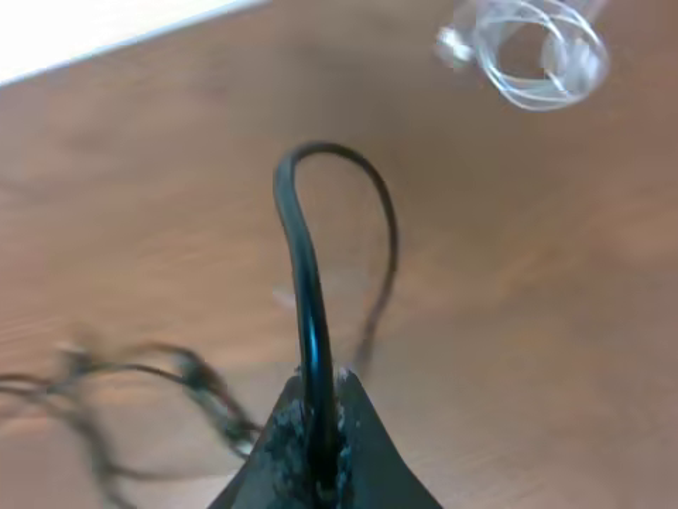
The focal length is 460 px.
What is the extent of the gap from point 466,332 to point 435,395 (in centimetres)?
5.4

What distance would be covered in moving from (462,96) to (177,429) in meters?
0.376

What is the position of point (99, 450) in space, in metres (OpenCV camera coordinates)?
(-0.196, 0.161, 0.364)

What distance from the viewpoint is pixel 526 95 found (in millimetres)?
413

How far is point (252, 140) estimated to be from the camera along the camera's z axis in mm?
419

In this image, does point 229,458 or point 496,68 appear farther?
point 496,68

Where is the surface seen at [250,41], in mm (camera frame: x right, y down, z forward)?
(-87, -208, 443)

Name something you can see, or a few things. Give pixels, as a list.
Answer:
- white cable [527,51]

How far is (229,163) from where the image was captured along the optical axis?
1.362 feet

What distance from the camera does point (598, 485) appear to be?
0.339 m

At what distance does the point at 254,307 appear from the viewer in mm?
383

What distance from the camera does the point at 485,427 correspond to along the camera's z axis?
35.2 cm

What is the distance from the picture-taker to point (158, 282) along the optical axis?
0.393 meters

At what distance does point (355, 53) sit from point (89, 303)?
334 mm

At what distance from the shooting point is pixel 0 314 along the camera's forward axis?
0.395 meters

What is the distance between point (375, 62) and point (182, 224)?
23.2 cm

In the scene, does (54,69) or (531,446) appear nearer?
(531,446)

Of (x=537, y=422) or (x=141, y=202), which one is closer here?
(x=537, y=422)
